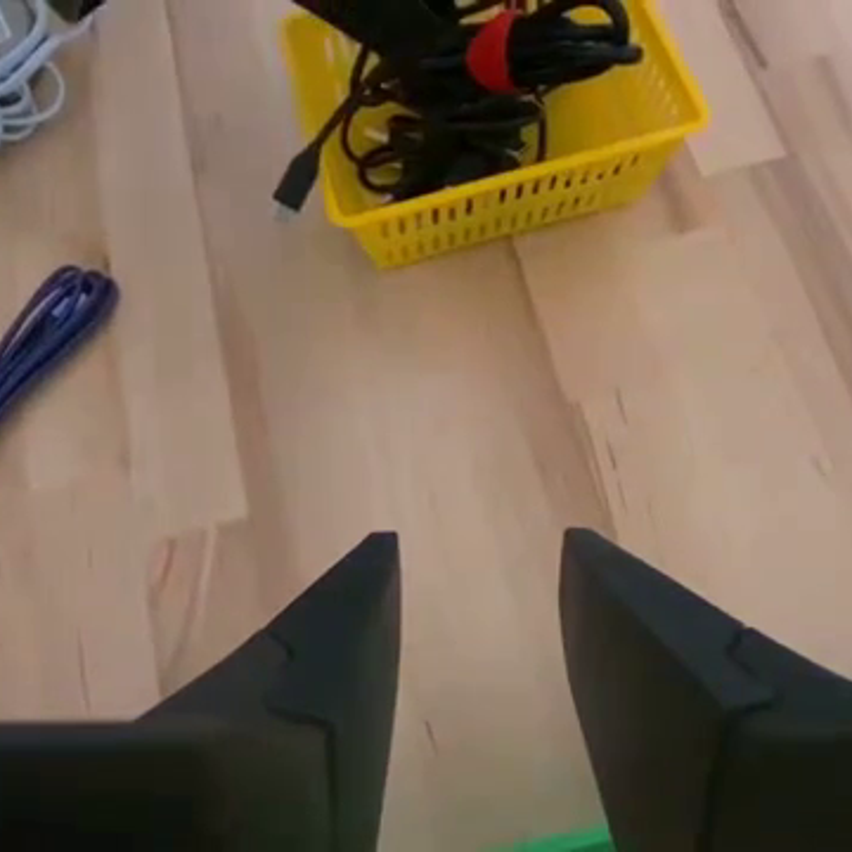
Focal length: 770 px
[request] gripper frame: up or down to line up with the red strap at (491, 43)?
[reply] up
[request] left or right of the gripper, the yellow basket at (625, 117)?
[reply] right
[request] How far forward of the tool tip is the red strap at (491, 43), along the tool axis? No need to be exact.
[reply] approx. 23 cm
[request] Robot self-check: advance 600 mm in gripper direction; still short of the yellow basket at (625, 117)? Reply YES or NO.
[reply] NO
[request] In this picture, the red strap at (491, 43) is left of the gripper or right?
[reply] right
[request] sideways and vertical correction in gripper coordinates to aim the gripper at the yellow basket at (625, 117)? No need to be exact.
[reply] 8 cm to the right, 7 cm up
